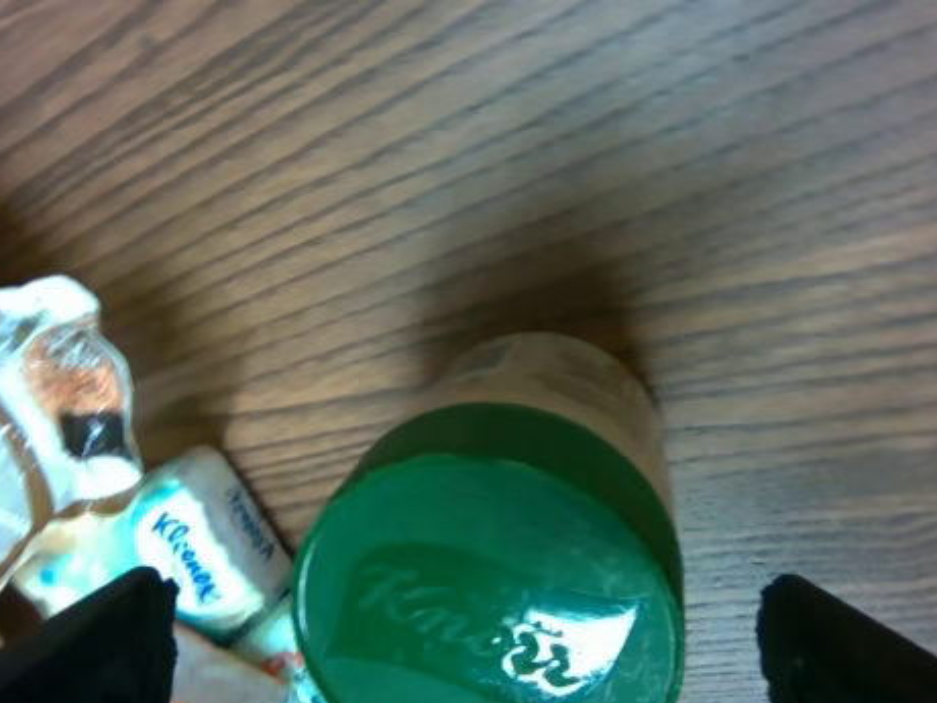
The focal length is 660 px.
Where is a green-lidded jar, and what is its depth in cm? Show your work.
Position in the image: (491, 567)
Opposite edges: (310, 533), (675, 533)
Size in the image = 675 - 310 = 365 px
Physical size ≈ 5.8 cm
Distance from the camera = focal length * physical size / size in the image = 660 * 5.8 / 365 = 10.5 cm
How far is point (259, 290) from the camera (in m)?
0.19
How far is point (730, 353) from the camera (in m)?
0.17
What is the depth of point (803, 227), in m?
0.16
